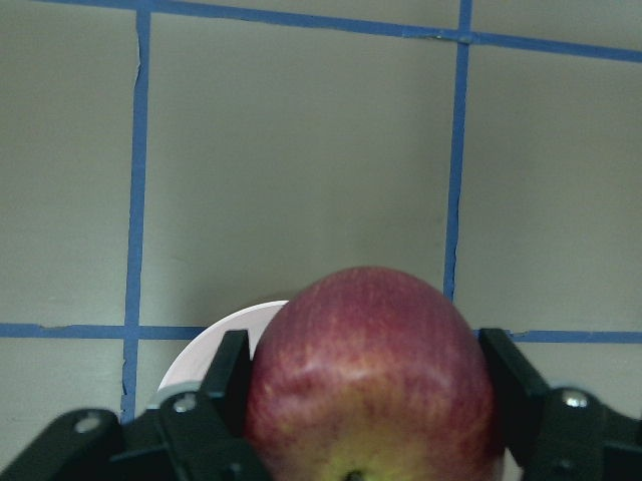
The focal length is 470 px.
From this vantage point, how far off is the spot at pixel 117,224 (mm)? 340 mm
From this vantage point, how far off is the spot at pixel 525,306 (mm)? 385 mm
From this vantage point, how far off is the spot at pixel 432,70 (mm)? 370 mm
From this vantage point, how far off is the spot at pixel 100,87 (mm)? 337 mm
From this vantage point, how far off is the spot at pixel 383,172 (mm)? 367 mm
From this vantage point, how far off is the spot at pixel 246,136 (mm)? 352 mm
